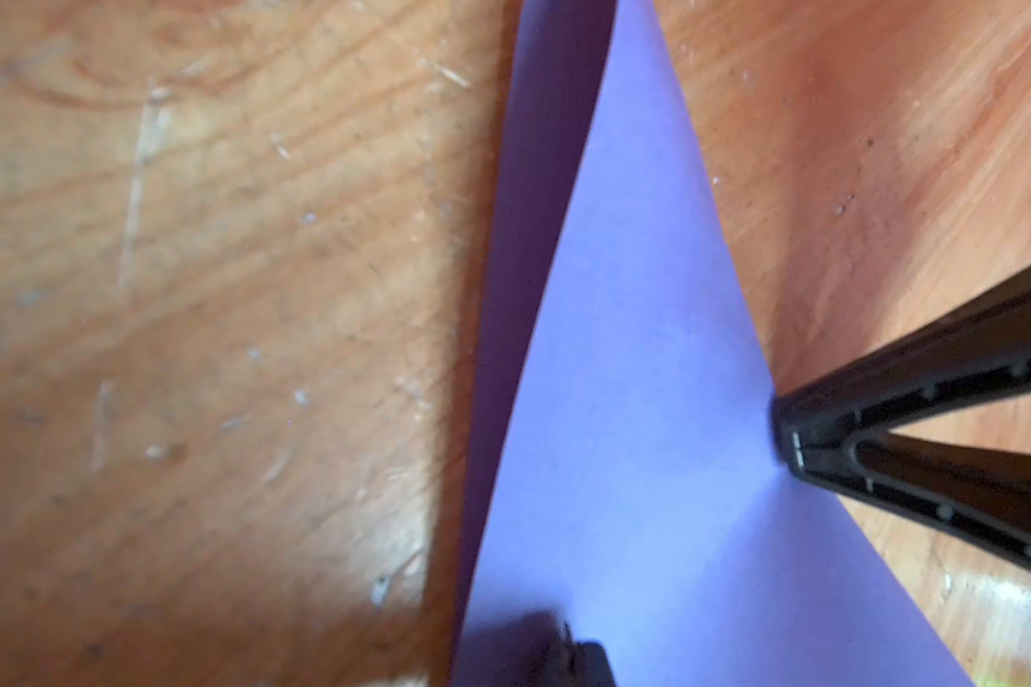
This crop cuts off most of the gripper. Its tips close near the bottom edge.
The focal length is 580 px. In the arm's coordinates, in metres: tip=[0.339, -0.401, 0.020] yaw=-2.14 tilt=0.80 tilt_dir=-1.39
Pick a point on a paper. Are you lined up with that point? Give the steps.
Paper: at (648, 381)
Where the gripper would land if lowered vertically: (559, 668)
Offset right in the picture ≈ 0.019 m
Offset up in the picture ≈ 0.044 m
Picture right, in the arm's axes = (cos(yaw), sin(yaw)) = (cos(-2.14), sin(-2.14)) = (-0.539, -0.842)
Picture up, in the arm's axes = (-sin(yaw), cos(yaw)) = (0.842, -0.539)
Move = offset right · picture right + offset up · picture up = 0.019 · (-0.539, -0.842) + 0.044 · (0.842, -0.539) = (0.027, -0.040) m
Target = tip + move = (0.339, -0.401) + (0.027, -0.040) = (0.366, -0.441) m
Length of the move = √(0.027² + (-0.040)²) = 0.048 m
Lined up (within 0.02 m)? 0.048 ≥ 0.02, so no
